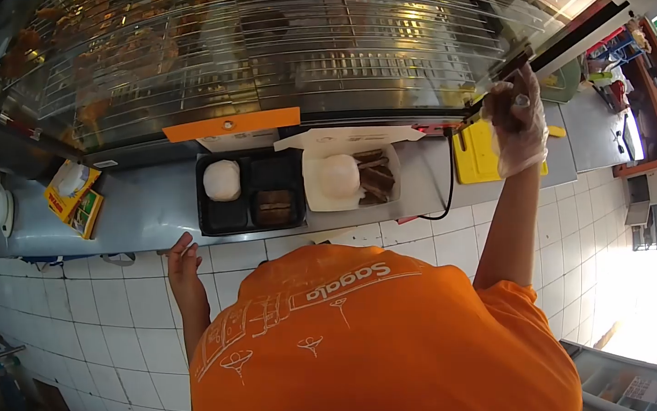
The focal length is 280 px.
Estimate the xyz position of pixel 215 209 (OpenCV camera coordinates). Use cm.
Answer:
(-23.6, 1.0, 55.8)

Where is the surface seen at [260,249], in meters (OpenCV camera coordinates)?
(-0.338, 0.220, 1.352)

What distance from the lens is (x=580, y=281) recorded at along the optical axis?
1.531 m

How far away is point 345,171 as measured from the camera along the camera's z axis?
54.4 centimetres

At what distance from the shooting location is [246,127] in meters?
0.394

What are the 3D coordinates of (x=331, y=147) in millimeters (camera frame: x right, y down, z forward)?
(7, -118, 564)

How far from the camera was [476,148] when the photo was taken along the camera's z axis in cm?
63.8

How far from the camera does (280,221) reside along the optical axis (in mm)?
556

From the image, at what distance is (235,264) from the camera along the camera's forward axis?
4.400 ft

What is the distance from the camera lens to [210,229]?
0.526 m

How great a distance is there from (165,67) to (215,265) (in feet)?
3.748

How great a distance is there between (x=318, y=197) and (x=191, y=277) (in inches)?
10.86

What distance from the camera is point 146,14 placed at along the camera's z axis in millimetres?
352

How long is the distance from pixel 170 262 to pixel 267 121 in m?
0.270

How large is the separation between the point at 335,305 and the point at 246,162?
415mm

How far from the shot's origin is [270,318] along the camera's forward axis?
0.225 m

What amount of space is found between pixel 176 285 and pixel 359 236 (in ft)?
3.791
